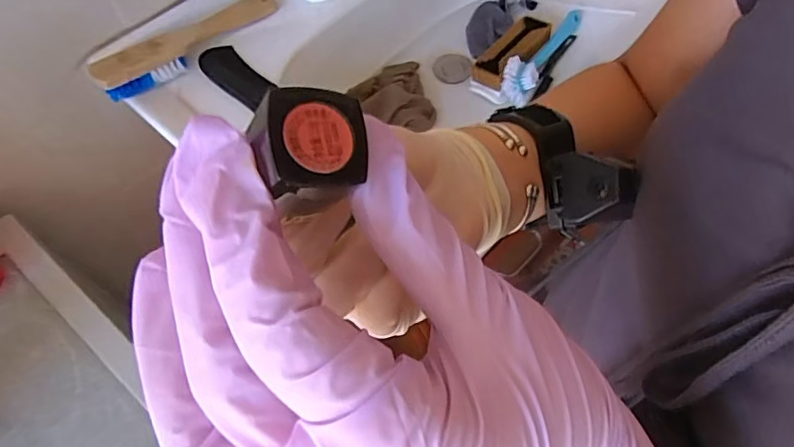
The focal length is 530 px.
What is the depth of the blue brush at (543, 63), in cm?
75.9
